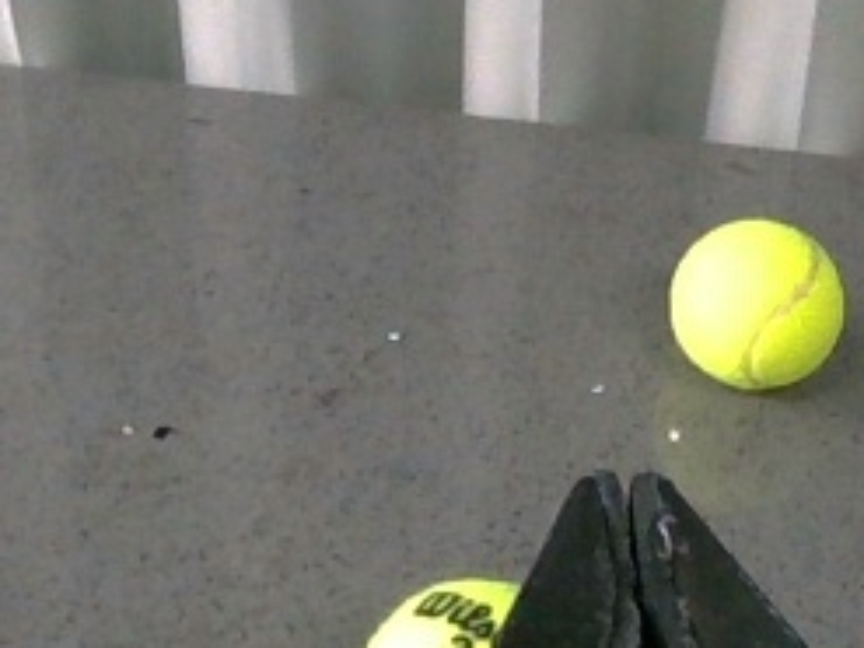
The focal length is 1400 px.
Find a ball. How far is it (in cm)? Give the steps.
Pixel: (760, 306)
Opposite edges: (681, 266), (834, 343)
Size in the image = √((834 - 681)² + (343 - 266)²) = 171 px
Actual size ≈ 6.5 cm
Distance from the camera = focal length · actual size / size in the image = 1400 · 6.5 / 171 = 53.2 cm
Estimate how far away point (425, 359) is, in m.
0.57
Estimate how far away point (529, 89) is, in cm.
74.4
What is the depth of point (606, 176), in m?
0.71
